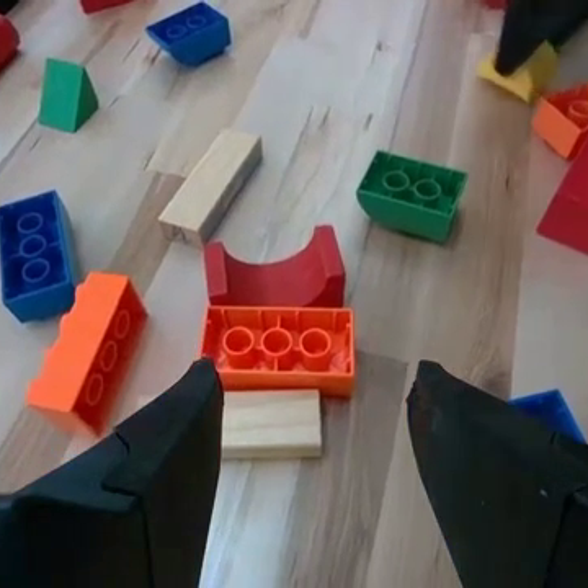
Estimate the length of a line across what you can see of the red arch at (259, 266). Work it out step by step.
True size ≈ 6.0 cm
Endpoints: (206, 266), (343, 266)
Apparent size = 343 − 206 = 137 px
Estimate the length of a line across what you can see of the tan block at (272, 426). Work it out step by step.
True size ≈ 2.6 cm
Endpoints: (272, 391), (272, 458)
Apparent size = 458 − 391 = 67 px
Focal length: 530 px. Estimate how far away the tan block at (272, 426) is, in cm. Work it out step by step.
Depth = focal length × true size ÷ apparent size = 530 × 2.6 ÷ 67 = 20.6 cm
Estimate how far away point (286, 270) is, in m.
0.26
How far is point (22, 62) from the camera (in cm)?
38.3
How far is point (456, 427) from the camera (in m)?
0.08
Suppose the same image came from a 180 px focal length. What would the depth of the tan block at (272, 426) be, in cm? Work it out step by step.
Depth = focal length × true size ÷ apparent size = 180 × 2.6 ÷ 67 = 7.0 cm
